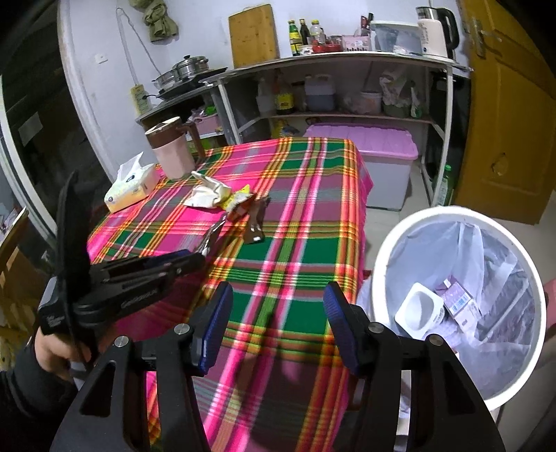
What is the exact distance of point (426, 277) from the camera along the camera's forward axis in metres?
0.24

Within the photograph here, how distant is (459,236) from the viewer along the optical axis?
0.21 m

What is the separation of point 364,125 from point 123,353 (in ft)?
3.94

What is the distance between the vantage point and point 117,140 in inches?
40.18

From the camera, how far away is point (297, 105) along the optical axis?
1072 millimetres

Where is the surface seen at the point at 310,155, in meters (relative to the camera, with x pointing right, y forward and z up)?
(0.064, 0.382, 0.147)

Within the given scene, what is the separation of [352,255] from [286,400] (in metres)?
0.15

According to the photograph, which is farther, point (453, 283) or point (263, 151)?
point (263, 151)

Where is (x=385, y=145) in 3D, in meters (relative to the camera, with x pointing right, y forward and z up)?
(0.460, 0.760, 0.373)

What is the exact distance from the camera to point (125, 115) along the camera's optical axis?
990 millimetres

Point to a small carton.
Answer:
[459, 303]

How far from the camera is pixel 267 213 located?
0.941 feet

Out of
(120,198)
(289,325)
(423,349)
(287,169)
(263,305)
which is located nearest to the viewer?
(423,349)

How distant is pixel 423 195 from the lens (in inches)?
37.65

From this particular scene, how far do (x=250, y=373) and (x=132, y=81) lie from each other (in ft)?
5.49

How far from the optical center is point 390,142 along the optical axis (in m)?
0.78

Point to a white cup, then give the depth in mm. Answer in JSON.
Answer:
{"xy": [420, 309], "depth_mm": 227}

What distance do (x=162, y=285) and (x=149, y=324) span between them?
0.320 feet

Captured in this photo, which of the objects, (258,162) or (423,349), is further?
(258,162)
